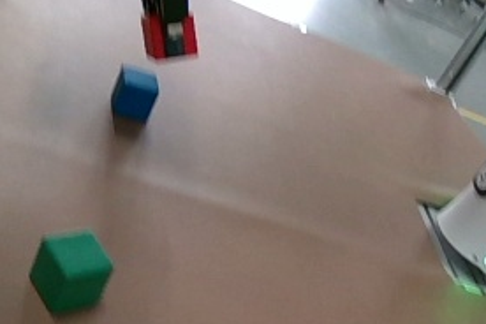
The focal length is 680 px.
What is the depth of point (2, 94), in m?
0.861
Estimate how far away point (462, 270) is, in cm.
104.5
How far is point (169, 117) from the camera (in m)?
1.014
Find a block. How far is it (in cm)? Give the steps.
Pixel: (73, 268)
Edge pixels: (30, 277), (112, 266)
Span in pixels = sqrt((112 - 30)^2 + (277 - 266)^2) = 83 px
Physical span ≈ 7.9 cm
Depth = focal length * physical span / span in pixels = 680 * 7.9 / 83 = 64.7 cm
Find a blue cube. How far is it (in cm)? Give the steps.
Pixel: (134, 88)
Edge pixels: (127, 117), (143, 70)
Span in pixels = sqrt((143 - 127)^2 + (117 - 70)^2) = 50 px
Physical span ≈ 6.9 cm
Depth = focal length * physical span / span in pixels = 680 * 6.9 / 50 = 93.8 cm
